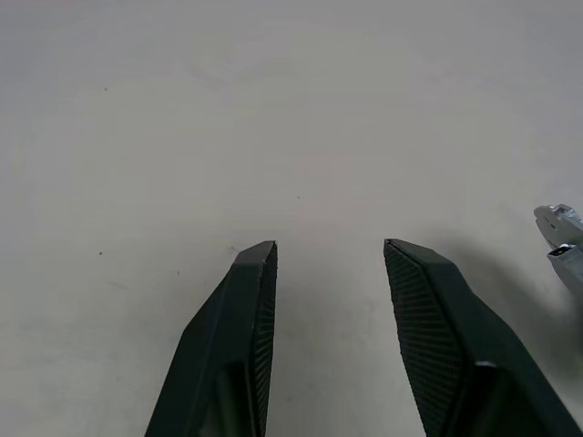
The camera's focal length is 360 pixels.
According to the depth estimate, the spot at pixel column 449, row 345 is 62 mm from the camera.
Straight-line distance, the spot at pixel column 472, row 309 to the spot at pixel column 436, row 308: 6 mm.
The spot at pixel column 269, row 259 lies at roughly 86 mm from the camera.
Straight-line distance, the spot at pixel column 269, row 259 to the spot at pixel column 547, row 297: 173 mm.
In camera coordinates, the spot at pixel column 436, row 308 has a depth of 67 mm.
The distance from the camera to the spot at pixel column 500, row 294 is 182 mm.
